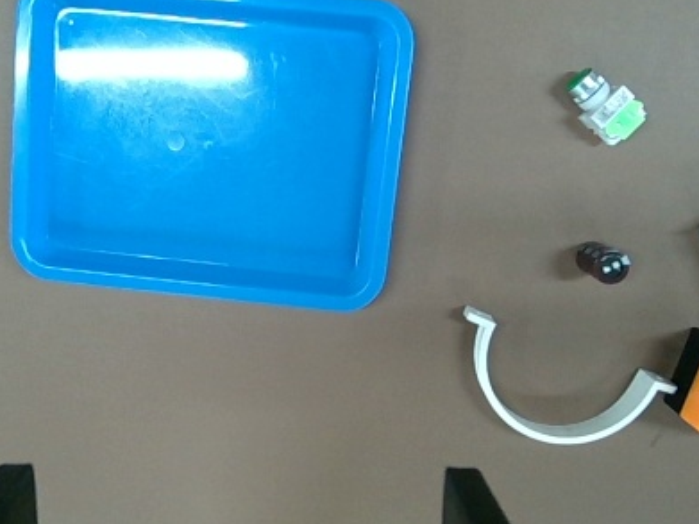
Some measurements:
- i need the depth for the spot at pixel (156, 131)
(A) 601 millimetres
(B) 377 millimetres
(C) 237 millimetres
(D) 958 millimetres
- (A)
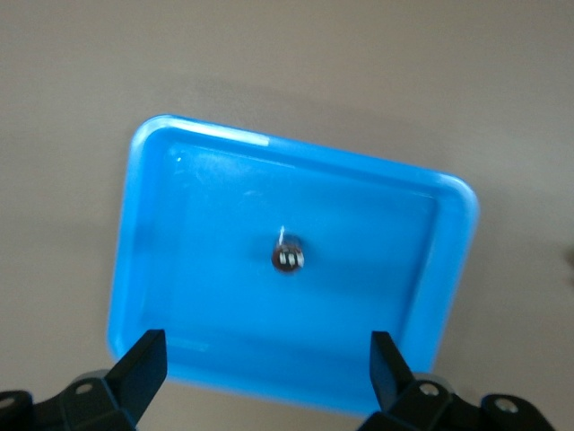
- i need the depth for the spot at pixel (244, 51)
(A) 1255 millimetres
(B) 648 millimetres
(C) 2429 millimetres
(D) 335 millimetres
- (D)
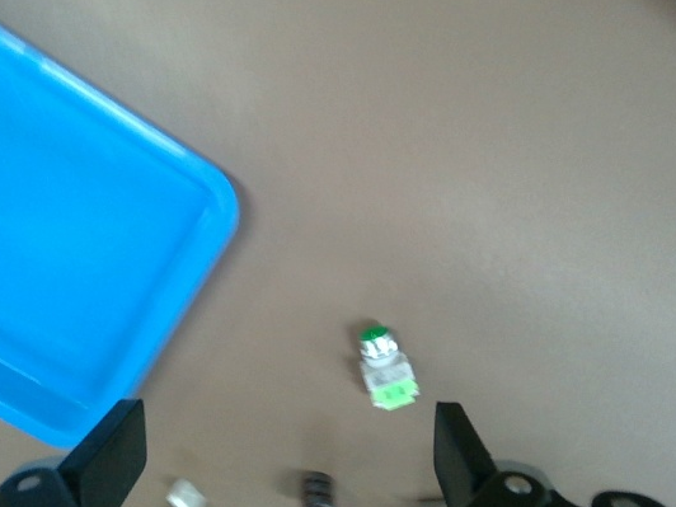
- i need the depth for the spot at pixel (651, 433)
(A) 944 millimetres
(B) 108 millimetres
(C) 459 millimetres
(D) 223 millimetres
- (C)
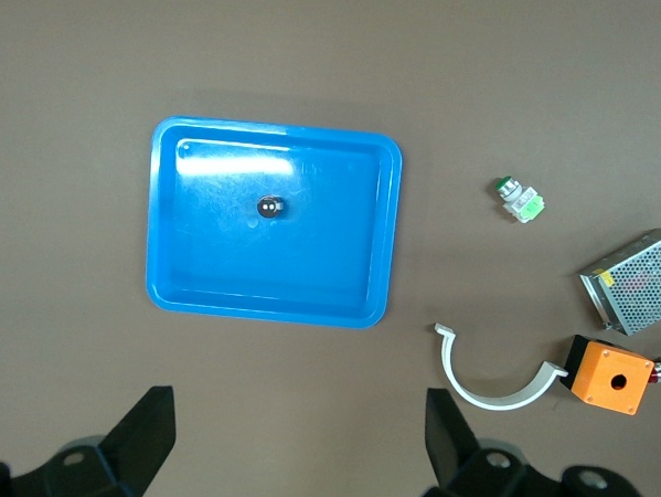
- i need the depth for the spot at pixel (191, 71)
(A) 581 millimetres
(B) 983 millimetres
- (A)
